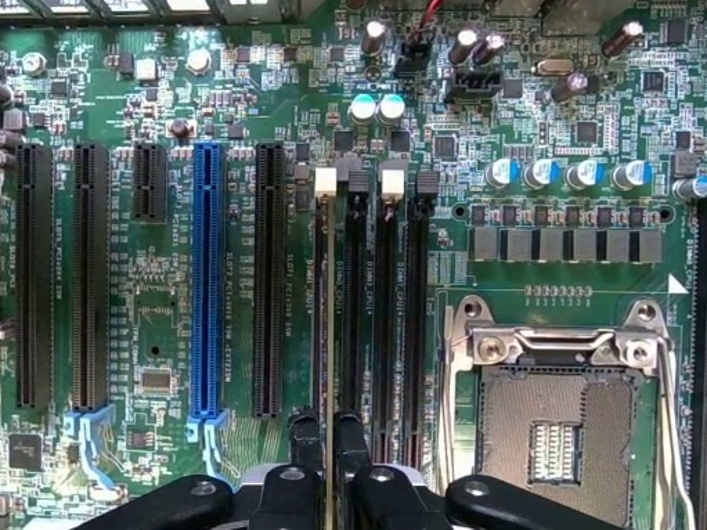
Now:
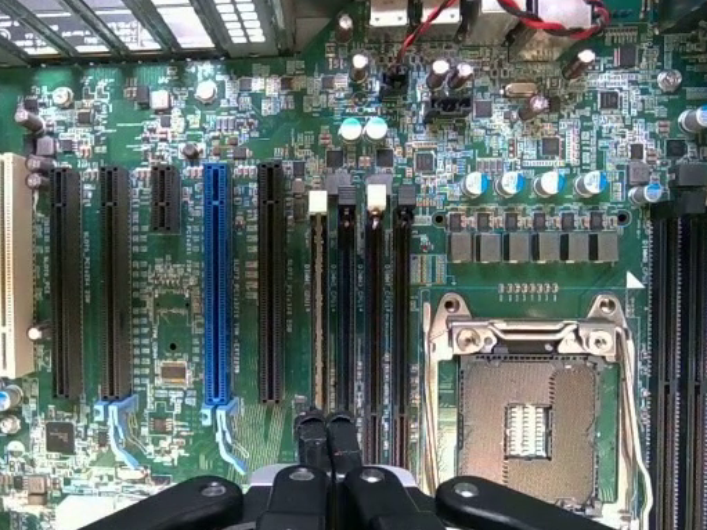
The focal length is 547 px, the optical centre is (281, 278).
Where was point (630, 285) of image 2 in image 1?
[672, 290]
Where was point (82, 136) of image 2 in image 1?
[56, 109]
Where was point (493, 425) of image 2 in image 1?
[516, 445]
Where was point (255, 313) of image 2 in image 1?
[250, 314]
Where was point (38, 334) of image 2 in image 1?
[0, 334]
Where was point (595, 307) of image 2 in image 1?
[633, 314]
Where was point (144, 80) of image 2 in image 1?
[128, 47]
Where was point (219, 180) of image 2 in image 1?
[211, 162]
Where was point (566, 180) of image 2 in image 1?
[604, 170]
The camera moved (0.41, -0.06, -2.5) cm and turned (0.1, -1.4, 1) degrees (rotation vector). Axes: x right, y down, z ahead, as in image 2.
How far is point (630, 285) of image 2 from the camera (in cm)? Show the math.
In image 1: (672, 290)
Lens distortion: small
With the camera's turn undone = (672, 290) rotated by (-0.1, 1.4, -1) degrees = (693, 284)
Shift in x = 693 − 630 = 63 px
Pixels from centre = 693 − 281 = 412 px
Depth = (focal length × move right − pixels from centre × move ahead) ÷ shift = (547 × 0.41 − 412 × (-2.5)) ÷ 63 = (224.27 − (-1030)) ÷ 63 = 1254.27 ÷ 63 = 19.9 cm
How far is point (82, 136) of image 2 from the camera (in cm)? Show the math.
In image 1: (56, 109)
Lens distortion: small
With the camera's turn undone = (56, 109) rotated by (-0.1, 1.4, -1) degrees = (69, 115)
Shift in y = 115 − 136 = -21 px
Pixels from centre = 115 − 278 = -163 px
Depth = (focal length × move down − pixels from centre × move ahead) ÷ shift = (547 × (-0.06) − (-163) × (-2.5)) ÷ (-21) = (-32.82 − 407.5) ÷ (-21) = -440.32 ÷ (-21) = 21.0 cm
